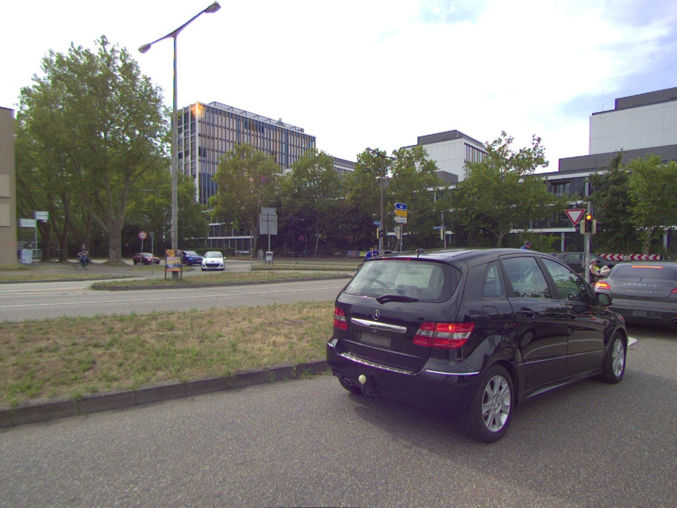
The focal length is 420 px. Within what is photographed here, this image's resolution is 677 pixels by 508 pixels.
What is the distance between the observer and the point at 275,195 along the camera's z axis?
63256 millimetres

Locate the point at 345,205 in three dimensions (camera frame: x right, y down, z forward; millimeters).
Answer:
(842, -6043, 53587)

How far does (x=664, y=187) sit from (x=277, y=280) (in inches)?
1534

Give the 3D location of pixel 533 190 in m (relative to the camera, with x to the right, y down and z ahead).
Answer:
(18.42, -5.77, 40.36)

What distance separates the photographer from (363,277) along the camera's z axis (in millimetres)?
4426

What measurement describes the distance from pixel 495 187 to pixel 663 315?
36.0 meters

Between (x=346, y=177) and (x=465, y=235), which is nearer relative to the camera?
(x=465, y=235)

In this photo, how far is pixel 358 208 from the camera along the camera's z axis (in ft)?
179

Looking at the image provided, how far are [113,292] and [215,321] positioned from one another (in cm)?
711

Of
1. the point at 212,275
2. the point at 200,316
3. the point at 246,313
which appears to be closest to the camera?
the point at 200,316

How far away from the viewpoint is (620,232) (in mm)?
38833

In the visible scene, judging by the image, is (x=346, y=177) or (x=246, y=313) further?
(x=346, y=177)

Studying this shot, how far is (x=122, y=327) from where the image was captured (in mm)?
5992

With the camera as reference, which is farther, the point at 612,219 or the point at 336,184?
the point at 336,184

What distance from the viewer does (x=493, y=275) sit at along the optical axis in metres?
3.77

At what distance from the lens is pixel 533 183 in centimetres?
4028

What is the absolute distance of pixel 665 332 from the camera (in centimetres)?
840

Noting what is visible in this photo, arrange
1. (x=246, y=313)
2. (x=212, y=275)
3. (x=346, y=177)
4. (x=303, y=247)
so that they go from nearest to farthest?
(x=246, y=313), (x=212, y=275), (x=346, y=177), (x=303, y=247)

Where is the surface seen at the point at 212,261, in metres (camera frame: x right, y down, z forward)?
(-9.89, 0.57, 32.21)

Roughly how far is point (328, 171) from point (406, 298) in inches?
2075

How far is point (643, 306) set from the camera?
8.35m

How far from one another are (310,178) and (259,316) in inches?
1867

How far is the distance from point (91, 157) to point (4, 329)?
39.8 metres
